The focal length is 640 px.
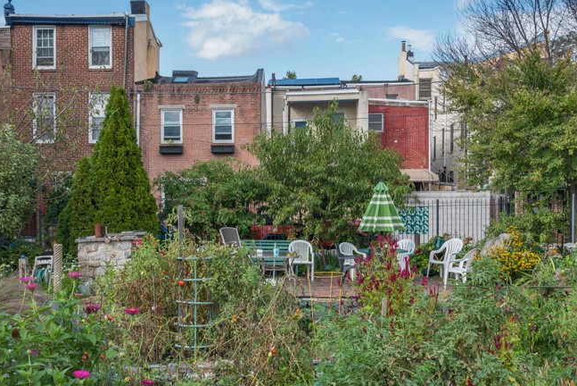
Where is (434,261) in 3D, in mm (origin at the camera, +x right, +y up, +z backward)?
(3118, -1468, -14011)

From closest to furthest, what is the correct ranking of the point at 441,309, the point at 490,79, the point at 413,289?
the point at 441,309 < the point at 413,289 < the point at 490,79

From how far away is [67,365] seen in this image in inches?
121

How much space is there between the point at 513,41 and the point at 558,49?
4.45 ft

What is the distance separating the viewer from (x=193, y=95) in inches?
957

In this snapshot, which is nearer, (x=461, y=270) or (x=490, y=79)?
(x=461, y=270)

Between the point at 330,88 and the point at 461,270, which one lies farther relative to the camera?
the point at 330,88

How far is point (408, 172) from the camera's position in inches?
1044

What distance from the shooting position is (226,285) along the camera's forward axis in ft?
18.6

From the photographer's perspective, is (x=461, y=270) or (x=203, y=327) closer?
(x=203, y=327)

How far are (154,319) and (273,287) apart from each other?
1130mm

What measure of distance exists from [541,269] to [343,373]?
318 centimetres

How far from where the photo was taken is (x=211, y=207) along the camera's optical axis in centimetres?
1733

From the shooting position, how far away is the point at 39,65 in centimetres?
2346

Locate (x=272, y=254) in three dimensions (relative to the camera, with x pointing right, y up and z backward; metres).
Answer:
(-0.36, -1.35, -14.20)

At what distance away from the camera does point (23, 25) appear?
23.4 m

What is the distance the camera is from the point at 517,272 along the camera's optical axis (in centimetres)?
1253

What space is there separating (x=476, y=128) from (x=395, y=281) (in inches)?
468

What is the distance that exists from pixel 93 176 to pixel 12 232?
99.1 inches

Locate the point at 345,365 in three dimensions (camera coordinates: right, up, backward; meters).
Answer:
(0.28, -0.86, -3.20)

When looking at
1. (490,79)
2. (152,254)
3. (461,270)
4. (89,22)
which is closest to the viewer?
(152,254)

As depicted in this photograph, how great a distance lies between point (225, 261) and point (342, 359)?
2622mm

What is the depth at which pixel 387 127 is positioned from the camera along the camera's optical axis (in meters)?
27.2
